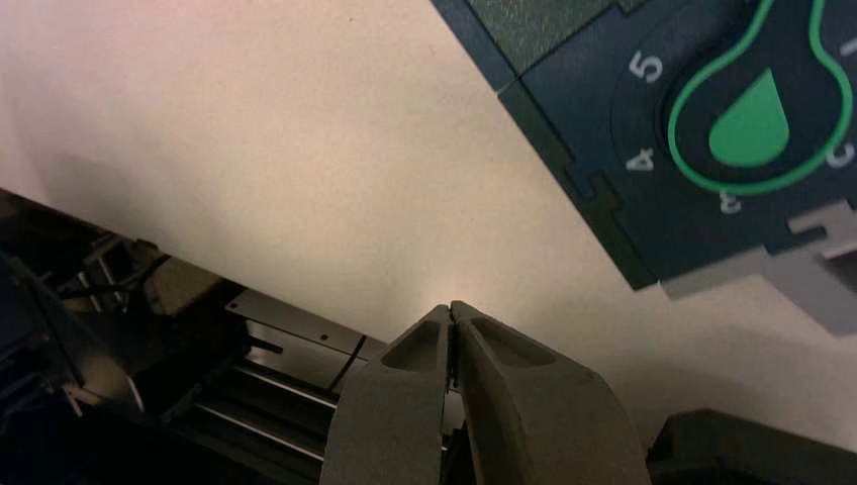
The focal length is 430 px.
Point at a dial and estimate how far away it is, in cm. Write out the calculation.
Position in the image: (753, 126)
Edges: (719, 54), (826, 156)
Size in the image = sqrt((826 - 719)^2 + (156 - 54)^2) = 148 px
Actual size: about 4.0 cm
Distance = focal length * actual size / size in the image = 430 * 4.0 / 148 = 11.6 cm
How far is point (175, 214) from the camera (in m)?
0.405
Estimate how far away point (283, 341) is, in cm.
48.3
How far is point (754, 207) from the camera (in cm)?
14.6
